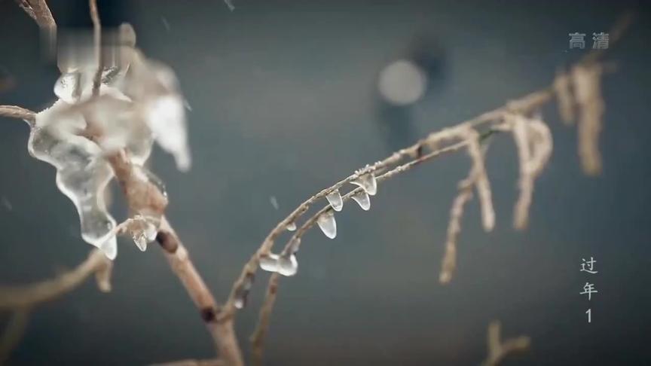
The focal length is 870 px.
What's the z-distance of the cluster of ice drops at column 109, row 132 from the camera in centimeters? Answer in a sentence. It's roughly 20.4 cm from the lens.
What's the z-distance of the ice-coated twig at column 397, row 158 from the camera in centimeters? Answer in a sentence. It's roughly 19.9 cm from the lens.
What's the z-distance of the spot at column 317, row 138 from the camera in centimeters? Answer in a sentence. It's roughly 24.5 cm from the lens.
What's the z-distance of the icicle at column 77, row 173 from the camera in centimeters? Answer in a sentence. It's roughly 20.7 cm from the lens.
